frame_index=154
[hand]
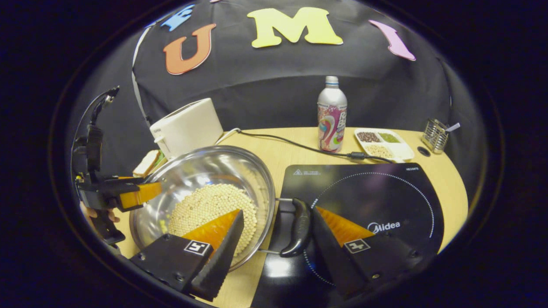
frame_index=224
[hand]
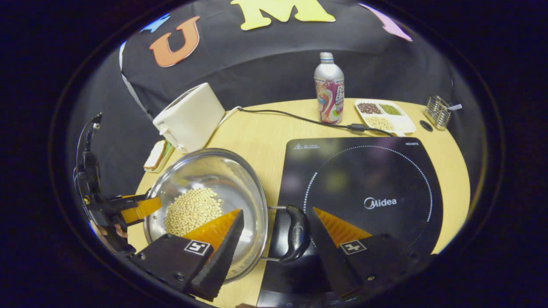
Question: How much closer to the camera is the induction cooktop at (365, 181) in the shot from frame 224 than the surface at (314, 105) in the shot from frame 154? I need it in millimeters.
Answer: 359 mm

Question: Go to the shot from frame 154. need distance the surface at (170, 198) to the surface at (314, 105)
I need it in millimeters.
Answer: 575 mm

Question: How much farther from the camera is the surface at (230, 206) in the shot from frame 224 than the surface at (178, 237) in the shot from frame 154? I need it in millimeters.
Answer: 152 mm

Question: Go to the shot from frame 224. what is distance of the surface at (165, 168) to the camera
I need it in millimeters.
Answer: 398 mm

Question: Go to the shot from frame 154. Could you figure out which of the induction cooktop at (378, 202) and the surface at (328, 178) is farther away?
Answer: The surface at (328, 178)

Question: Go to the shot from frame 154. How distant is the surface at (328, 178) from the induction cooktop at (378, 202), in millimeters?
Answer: 88 mm

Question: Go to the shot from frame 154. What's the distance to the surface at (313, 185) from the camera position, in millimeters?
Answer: 194 mm

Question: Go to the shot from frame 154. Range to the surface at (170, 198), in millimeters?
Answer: 206 mm

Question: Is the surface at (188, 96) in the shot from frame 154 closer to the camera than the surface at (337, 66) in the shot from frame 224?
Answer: No

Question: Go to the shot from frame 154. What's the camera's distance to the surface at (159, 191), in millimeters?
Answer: 199 mm

